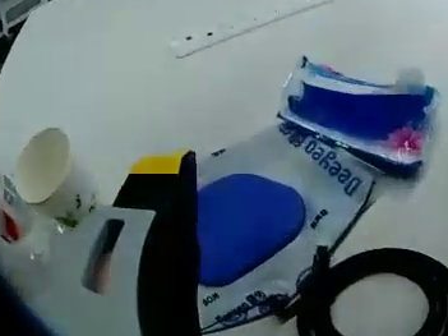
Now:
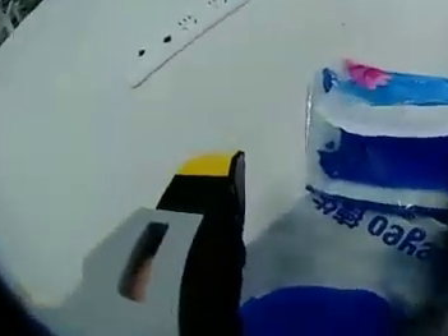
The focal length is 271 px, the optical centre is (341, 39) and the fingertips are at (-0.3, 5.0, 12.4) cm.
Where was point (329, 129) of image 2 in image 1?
[299, 84]
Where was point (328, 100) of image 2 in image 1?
[302, 70]
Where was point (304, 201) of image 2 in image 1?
[274, 126]
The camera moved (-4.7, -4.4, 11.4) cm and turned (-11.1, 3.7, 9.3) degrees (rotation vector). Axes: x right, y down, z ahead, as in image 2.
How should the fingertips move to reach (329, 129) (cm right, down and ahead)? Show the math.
In image 1: (299, 84)
Lens distortion: small
Corrected for the turn = (299, 84) rotated by (11.1, -3.7, -9.3) degrees = (285, 39)
Disparity in y = 39 - 129 = -90 px
Pixels from centre = 39 - 39 = 0 px
Depth = (focal length × move down - pixels from centre × move ahead) / disparity = (271 × (-4.4) - 0 × 11.4) / (-90) = (-1192.4 - 0) / (-90) = -1192.4 / (-90) = 13.2 cm
Right of the camera = (x - centre x) × depth / focal length = (329 - 341) × 13.2 / 271 = -0.6 cm
Down from the camera = (y - centre y) × depth / focal length = (129 - 39) × 13.2 / 271 = 4.4 cm
From the fingertips = (right, down, depth) - fingertips = (-0.6, 4.4, 13.2) - (-0.3, 5.0, 12.4) = (-0.3, -0.6, 0.8) cm
Between the fingers? maybe
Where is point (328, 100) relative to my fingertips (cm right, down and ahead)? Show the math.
In image 1: (302, 70)
Lens distortion: small
Corrected for the turn = (302, 70) rotated by (11.1, -3.7, -9.3) degrees = (286, 25)
Disparity in y = 25 - 100 = -75 px
Pixels from centre = 25 - 39 = -14 px
Depth = (focal length × move down - pixels from centre × move ahead) / disparity = (271 × (-4.4) - (-14) × 11.4) / (-75) = (-1192.4 - (-159.6)) / (-75) = -1032.8 / (-75) = 13.8 cm
Right of the camera = (x - centre x) × depth / focal length = (328 - 341) × 13.8 / 271 = -0.7 cm
Down from the camera = (y - centre y) × depth / focal length = (100 - 39) × 13.8 / 271 = 3.1 cm
From the fingertips = (right, down, depth) - fingertips = (-0.7, 3.1, 13.8) - (-0.3, 5.0, 12.4) = (-0.4, -1.9, 1.4) cm
Between the fingers? no
